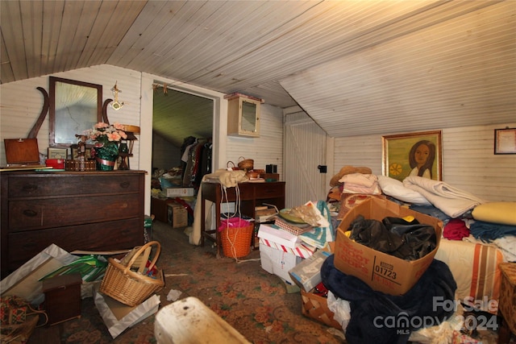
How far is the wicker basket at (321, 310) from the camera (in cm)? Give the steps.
Endpoints: (301, 290), (341, 328)
Actual size ≈ 38.8 cm
Size in pixels = √((341 − 301)² + (328 − 290)²) = 55 px
Focal length ≈ 230 px
Distance = focal length × actual size / size in pixels = 230 × 38.8 / 55 = 162.3 cm
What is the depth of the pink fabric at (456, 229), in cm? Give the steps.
Endpoints: (443, 230), (469, 230)
Actual size ≈ 22.7 cm
Size in pixels = 469 − 443 = 26 px
Distance = focal length × actual size / size in pixels = 230 × 22.7 / 26 = 200.8 cm
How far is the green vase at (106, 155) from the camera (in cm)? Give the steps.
Endpoints: (109, 143), (109, 171)
Actual size ≈ 26.6 cm
Size in pixels = 171 − 143 = 28 px
Distance = focal length × actual size / size in pixels = 230 × 26.6 / 28 = 218.5 cm
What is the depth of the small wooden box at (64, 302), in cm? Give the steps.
Endpoints: (63, 274), (62, 322)
Actual size ≈ 32.8 cm
Size in pixels = √((63 − 62)² + (322 − 274)²) = 48 px
Distance = focal length × actual size / size in pixels = 230 × 32.8 / 48 = 157.2 cm
